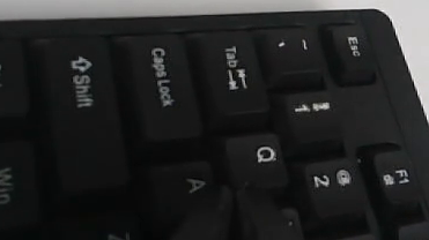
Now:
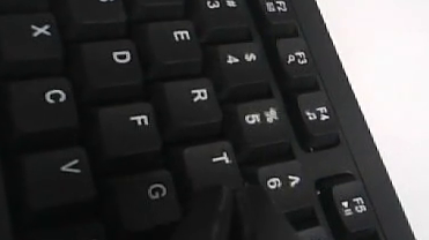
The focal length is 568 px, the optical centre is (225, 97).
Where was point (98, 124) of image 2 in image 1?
out of view
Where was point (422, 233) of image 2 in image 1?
out of view
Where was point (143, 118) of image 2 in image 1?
out of view
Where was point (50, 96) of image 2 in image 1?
out of view
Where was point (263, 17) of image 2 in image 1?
out of view
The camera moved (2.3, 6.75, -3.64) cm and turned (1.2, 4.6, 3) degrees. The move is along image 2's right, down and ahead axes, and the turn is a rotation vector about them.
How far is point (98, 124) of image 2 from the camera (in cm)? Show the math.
Same point in image 1: out of view, so can't triangulate
Depth by eye ≈ 14.1 cm
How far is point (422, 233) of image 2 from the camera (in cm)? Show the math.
Same point in image 1: out of view, so can't triangulate
Depth by eye ≈ 19.7 cm
